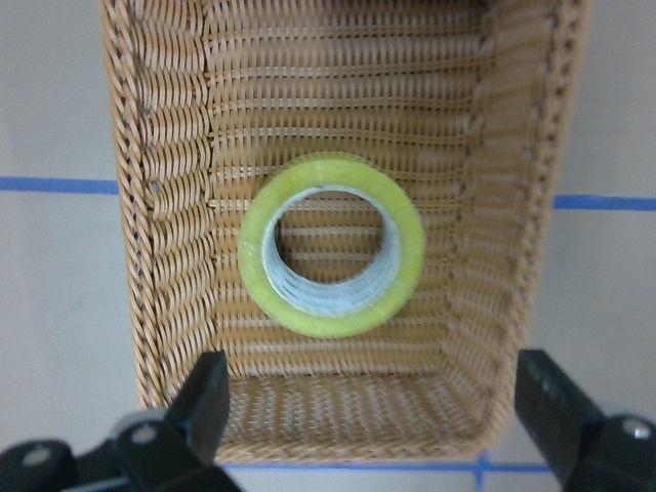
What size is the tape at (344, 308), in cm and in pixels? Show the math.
Physical span ≈ 11.0 cm
Edges: (266, 313), (396, 183)
Span in the image = √((396 − 266)² + (313 − 183)²) = 184 px
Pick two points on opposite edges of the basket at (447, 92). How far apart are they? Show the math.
Physical span ≈ 24.5 cm
Edges: (124, 231), (544, 231)
Span in the image = 544 − 124 = 420 px
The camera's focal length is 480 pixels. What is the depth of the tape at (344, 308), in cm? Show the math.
Depth = focal length × physical span ÷ span in the image = 480 × 11.0 ÷ 184 = 28.7 cm
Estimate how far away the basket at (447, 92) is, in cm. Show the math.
Depth = focal length × physical span ÷ span in the image = 480 × 24.5 ÷ 420 = 28.0 cm
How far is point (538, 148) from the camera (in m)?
0.268
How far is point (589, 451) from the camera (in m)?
0.098
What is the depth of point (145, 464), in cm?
8.9
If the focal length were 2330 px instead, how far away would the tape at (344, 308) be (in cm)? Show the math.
Depth = focal length × physical span ÷ span in the image = 2330 × 11.0 ÷ 184 = 139.3 cm
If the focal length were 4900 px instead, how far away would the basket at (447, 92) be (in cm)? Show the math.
Depth = focal length × physical span ÷ span in the image = 4900 × 24.5 ÷ 420 = 285.8 cm
